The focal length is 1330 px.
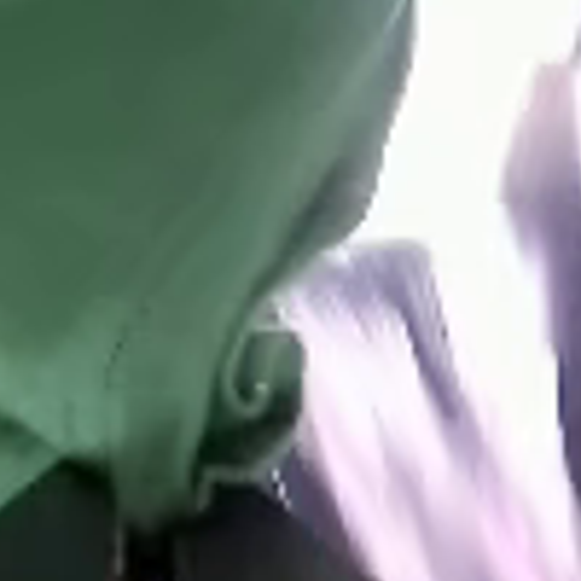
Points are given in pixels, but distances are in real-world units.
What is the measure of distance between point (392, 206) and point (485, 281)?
2.7 centimetres

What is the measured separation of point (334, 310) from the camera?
327 millimetres

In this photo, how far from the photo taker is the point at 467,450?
329mm

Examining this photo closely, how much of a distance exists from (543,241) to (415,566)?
0.308 ft

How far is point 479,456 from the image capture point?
32.8 cm

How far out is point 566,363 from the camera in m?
0.312

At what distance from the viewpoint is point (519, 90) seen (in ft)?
0.950

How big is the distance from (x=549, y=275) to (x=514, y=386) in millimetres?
29

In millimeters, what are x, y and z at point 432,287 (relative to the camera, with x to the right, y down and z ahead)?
(33, -1, 316)

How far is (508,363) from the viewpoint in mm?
317

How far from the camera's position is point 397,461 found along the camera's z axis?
33.6cm

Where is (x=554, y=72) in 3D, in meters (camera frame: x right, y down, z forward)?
(0.054, -0.045, 0.286)

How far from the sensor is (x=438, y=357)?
1.057 ft

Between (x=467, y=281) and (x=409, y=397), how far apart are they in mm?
34

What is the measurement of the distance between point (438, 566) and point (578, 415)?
0.056 metres

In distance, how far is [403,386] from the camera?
1.076 ft

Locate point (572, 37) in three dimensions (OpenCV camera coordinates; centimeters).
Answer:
(5.7, -5.2, 28.1)

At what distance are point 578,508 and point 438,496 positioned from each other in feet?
0.107
